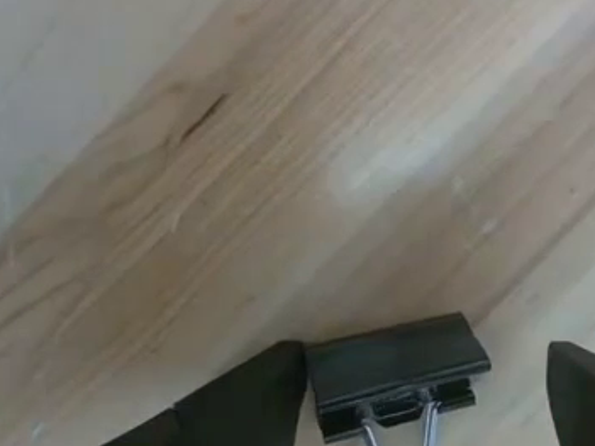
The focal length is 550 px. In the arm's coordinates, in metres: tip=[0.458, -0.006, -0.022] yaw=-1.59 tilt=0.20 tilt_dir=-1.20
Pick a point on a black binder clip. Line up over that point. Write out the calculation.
Black binder clip: pixel (390, 373)
Spot straight below the gripper: (424, 356)
Gap right in the image ≈ -0.011 m
Gap up in the image ≈ 0.006 m (measured in the arm's xy plane; from this camera angle, the point appears below the landing spot)
Image right, in the arm's axes = (cos(yaw), sin(yaw)) = (cos(-1.59), sin(-1.59)) = (-0.019, -1.000)
Image up, in the arm's axes = (-sin(yaw), cos(yaw)) = (1.000, -0.019)
Move = gap right · image right + gap up · image up = -0.011 · (-0.019, -1.000) + 0.006 · (1.000, -0.019) = (0.006, 0.011) m
Target = tip + move = (0.458, -0.006) + (0.006, 0.011) = (0.464, 0.005) m
Length of the move = √(0.006² + 0.011²) = 0.013 m
Already lined up (within 0.02 m)? 0.013 < 0.02, so yes
